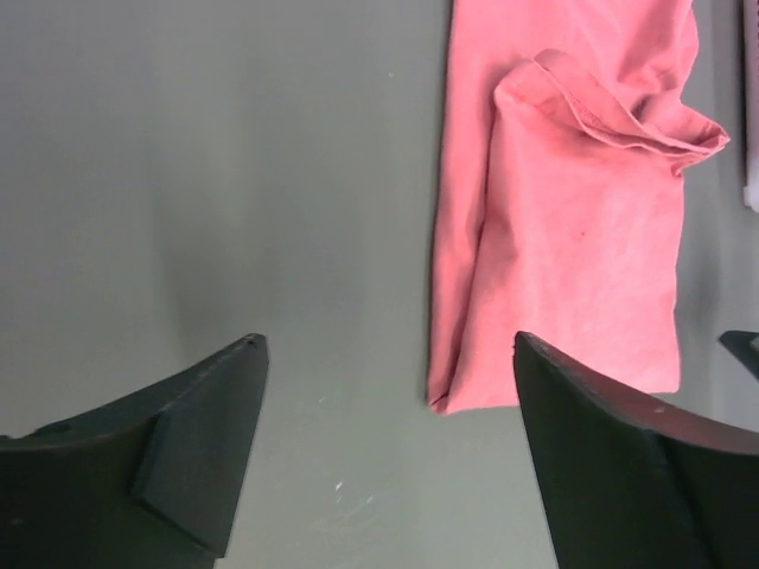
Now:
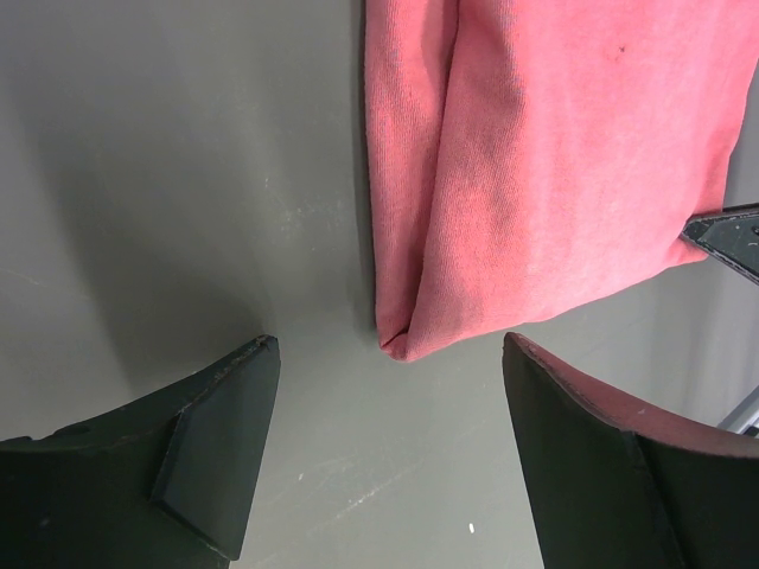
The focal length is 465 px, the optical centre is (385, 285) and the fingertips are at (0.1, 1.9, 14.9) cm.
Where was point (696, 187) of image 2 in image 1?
[655, 331]
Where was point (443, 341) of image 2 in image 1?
[472, 401]
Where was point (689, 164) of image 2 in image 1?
[645, 312]
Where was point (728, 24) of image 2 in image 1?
[653, 228]
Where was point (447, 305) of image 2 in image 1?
[475, 373]
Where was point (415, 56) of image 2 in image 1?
[462, 230]
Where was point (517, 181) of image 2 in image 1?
[518, 299]
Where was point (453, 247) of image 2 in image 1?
[480, 335]
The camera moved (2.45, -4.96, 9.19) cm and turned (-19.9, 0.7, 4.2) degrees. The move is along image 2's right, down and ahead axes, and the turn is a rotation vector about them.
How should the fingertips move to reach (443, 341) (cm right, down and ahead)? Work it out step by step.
Match in image 1: (472, 401)
Lens distortion: small
Corrected for the turn = (472, 401) rotated by (19.9, -0.7, -4.2) degrees = (466, 231)
Disparity in y = 231 − 341 = -110 px
Pixels from centre = 231 − 285 = -54 px
Depth = (focal length × move down − pixels from centre × move ahead) / disparity = (465 × (-4.96) − (-54) × 9.19) / (-110) = (-2306.4 − (-496.26)) / (-110) = -1810.14 / (-110) = 16.5 cm
Right of the camera = (x − centre x) × depth / focal length = (443 − 385) × 16.5 / 465 = 2.1 cm
Down from the camera = (y − centre y) × depth / focal length = (341 − 285) × 16.5 / 465 = 2.0 cm
From the fingertips = (right, down, depth) − fingertips = (2.1, 2.0, 16.5) − (0.1, 1.9, 14.9) = (2.0, 0.1, 1.6) cm
Would closing now pinch that exact spot? maybe
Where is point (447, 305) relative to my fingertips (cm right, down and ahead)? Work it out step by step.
Match in image 1: (475, 373)
Lens distortion: small
Corrected for the turn = (475, 373) rotated by (19.9, -0.7, -4.2) degrees = (469, 203)
Disparity in y = 203 − 305 = -102 px
Pixels from centre = 203 − 285 = -82 px
Depth = (focal length × move down − pixels from centre × move ahead) / disparity = (465 × (-4.96) − (-82) × 9.19) / (-102) = (-2306.4 − (-753.58)) / (-102) = -1552.82 / (-102) = 15.2 cm
Right of the camera = (x − centre x) × depth / focal length = (447 − 385) × 15.2 / 465 = 2.0 cm
Down from the camera = (y − centre y) × depth / focal length = (305 − 285) × 15.2 / 465 = 0.7 cm
From the fingertips = (right, down, depth) − fingertips = (2.0, 0.7, 15.2) − (0.1, 1.9, 14.9) = (1.9, -1.2, 0.3) cm
Would closing now pinch that exact spot? maybe
